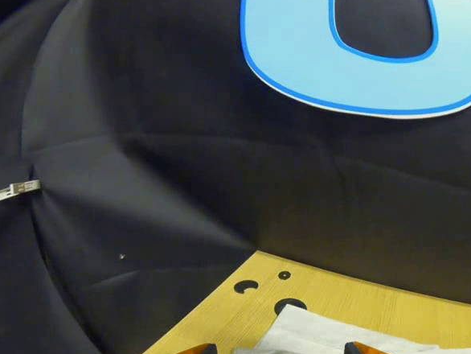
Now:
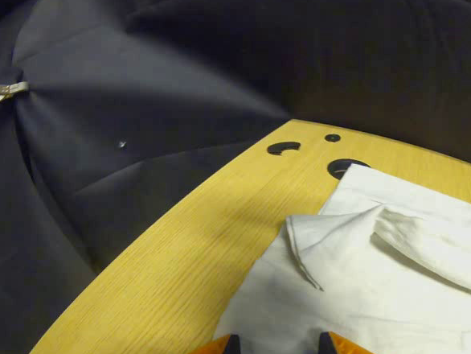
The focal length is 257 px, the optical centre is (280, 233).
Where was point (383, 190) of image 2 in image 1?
[307, 328]
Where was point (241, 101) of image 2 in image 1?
[217, 236]
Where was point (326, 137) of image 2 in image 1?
[279, 275]
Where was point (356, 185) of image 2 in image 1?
[289, 325]
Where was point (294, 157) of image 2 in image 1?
[253, 295]
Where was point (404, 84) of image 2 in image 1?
[337, 239]
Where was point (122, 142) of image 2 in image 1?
[121, 255]
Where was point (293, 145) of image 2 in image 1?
[253, 283]
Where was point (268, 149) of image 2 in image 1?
[235, 287]
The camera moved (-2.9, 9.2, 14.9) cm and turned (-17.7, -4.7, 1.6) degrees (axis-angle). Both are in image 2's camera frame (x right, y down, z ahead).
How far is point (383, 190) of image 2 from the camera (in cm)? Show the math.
In image 1: (307, 328)
Lens distortion: too large to triangulate
Depth ≈ 23.9 cm
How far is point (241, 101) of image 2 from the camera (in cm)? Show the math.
In image 1: (217, 236)
Lens distortion: too large to triangulate
Depth ≈ 36.9 cm
